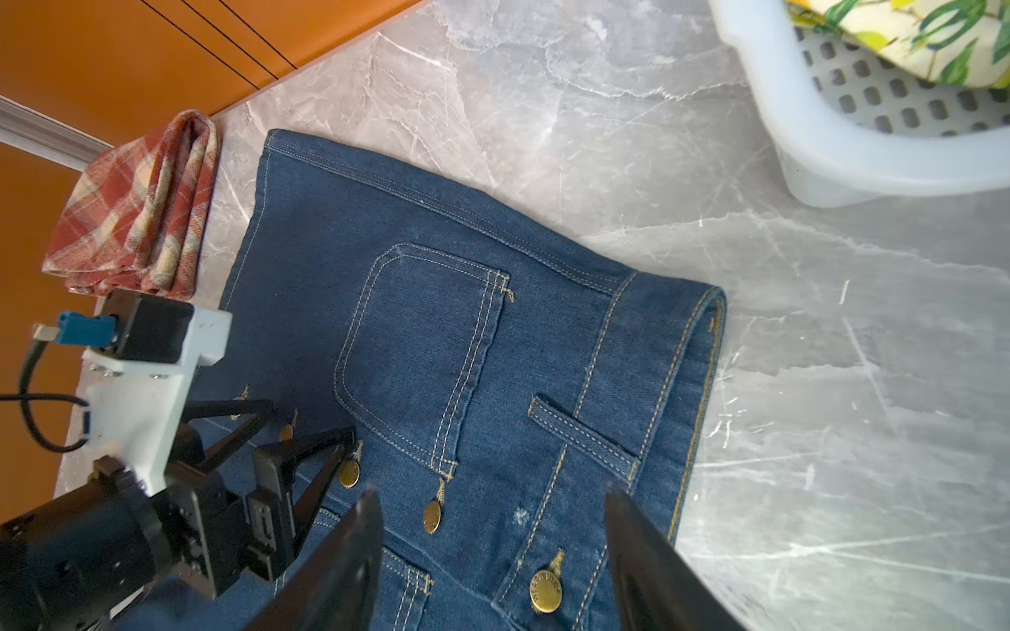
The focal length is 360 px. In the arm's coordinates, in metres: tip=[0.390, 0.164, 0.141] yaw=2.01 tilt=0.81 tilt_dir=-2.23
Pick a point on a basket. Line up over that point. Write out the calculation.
Basket: at (871, 132)
Where the gripper would land: (580, 449)
Offset right in the picture ~ 0.101 m
Offset up in the picture ~ 0.088 m
Picture right, in the arm's axes = (cos(yaw), sin(yaw)) = (cos(2.01), sin(2.01)) = (-0.425, 0.905)
Picture up, in the arm's axes = (-sin(yaw), cos(yaw)) = (-0.905, -0.425)
Move = offset right * picture right + offset up * picture up = 0.101 * (-0.425, 0.905) + 0.088 * (-0.905, -0.425) = (-0.123, 0.054) m
Goal = tip + move = (0.390, 0.164) + (-0.123, 0.054) = (0.267, 0.218) m
Distance to move = sqrt((-0.123)**2 + 0.054**2) = 0.134 m
Already lined up (within 0.02 m)? 0.134 >= 0.02, so no
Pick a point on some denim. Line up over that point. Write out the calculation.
Denim: at (513, 364)
Where the gripper would land: (580, 449)
Offset right in the picture ~ -0.039 m
Offset up in the picture ~ 0.046 m
Picture right, in the arm's axes = (cos(yaw), sin(yaw)) = (cos(2.01), sin(2.01)) = (-0.425, 0.905)
Picture up, in the arm's axes = (-sin(yaw), cos(yaw)) = (-0.905, -0.425)
Move = offset right * picture right + offset up * picture up = -0.039 * (-0.425, 0.905) + 0.046 * (-0.905, -0.425) = (-0.025, -0.055) m
Goal = tip + move = (0.390, 0.164) + (-0.025, -0.055) = (0.365, 0.109) m
Distance to move = sqrt((-0.025)**2 + (-0.055)**2) = 0.060 m
Already lined up (within 0.02 m)? 0.060 >= 0.02, so no
